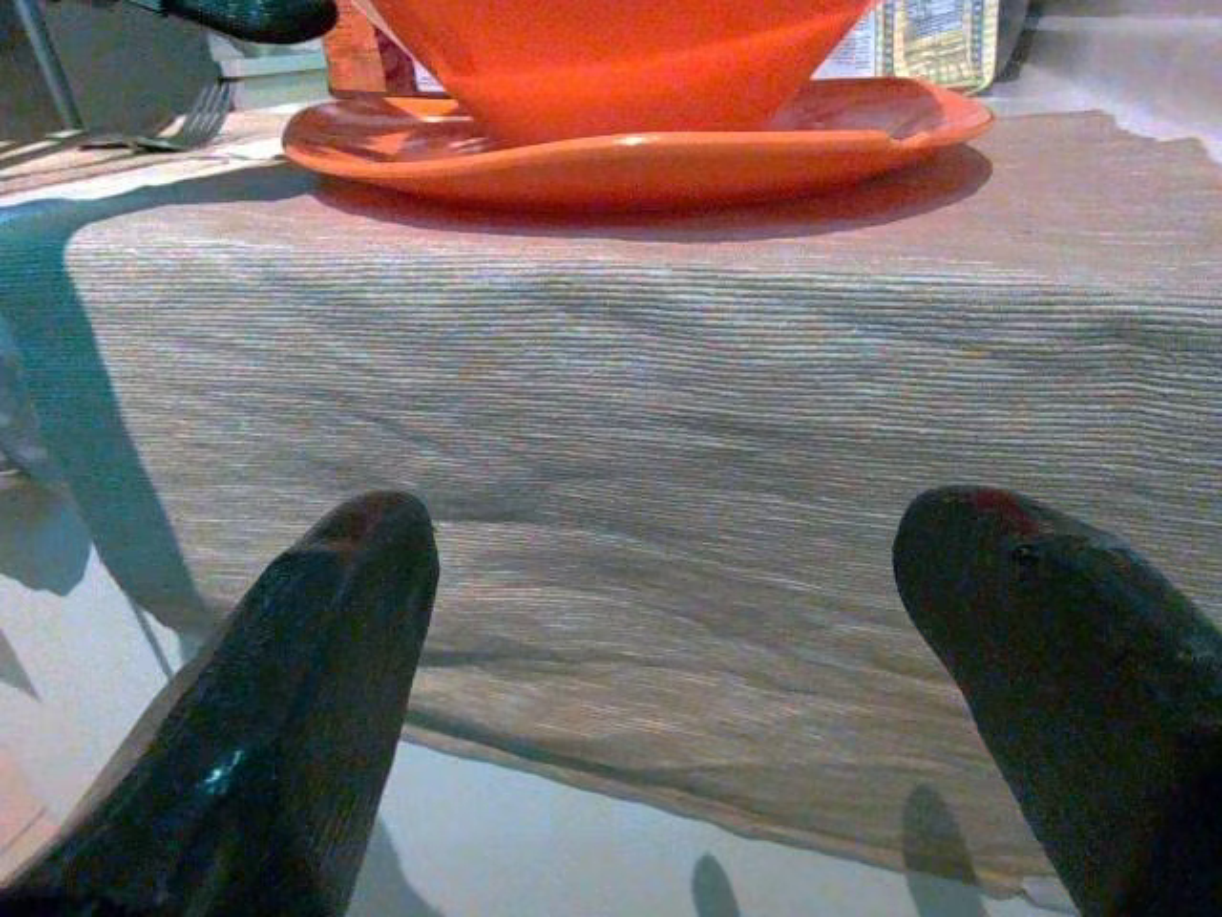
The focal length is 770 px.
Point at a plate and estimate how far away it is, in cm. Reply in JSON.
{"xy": [846, 132], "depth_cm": 15.6}
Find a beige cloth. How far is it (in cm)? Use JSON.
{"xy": [669, 430], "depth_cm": 16.8}
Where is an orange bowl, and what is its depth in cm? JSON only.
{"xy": [541, 71], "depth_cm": 20.2}
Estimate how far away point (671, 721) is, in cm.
22.8
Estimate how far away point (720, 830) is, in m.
0.261
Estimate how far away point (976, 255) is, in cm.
14.5
